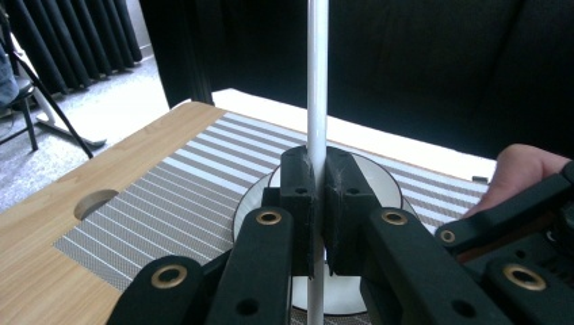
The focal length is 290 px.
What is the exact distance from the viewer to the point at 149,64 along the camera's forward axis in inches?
88.48

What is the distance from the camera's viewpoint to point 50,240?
30.1 cm

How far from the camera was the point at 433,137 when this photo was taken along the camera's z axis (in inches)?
47.01

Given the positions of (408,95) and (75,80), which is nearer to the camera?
(408,95)

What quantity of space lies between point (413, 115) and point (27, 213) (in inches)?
47.08

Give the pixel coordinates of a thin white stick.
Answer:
[316, 81]

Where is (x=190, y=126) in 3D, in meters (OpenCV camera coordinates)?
(-0.154, -0.058, 0.467)

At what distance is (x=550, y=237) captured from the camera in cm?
11.3

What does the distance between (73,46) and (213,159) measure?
1.963 meters

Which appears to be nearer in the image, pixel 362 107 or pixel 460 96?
pixel 460 96

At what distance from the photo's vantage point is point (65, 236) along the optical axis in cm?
30.4

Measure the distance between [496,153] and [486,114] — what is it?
0.561ft

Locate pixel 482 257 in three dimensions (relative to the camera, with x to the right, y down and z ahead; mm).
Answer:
(81, 39, 121)

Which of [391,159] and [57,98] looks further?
[57,98]

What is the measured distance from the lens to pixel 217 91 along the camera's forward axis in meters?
1.529

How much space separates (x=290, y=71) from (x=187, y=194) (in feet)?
3.592

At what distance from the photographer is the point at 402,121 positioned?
1218 mm

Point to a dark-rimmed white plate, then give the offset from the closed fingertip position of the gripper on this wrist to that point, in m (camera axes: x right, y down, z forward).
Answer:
[389, 178], offset (0.085, 0.006, 0.159)

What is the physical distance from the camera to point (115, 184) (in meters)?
0.364
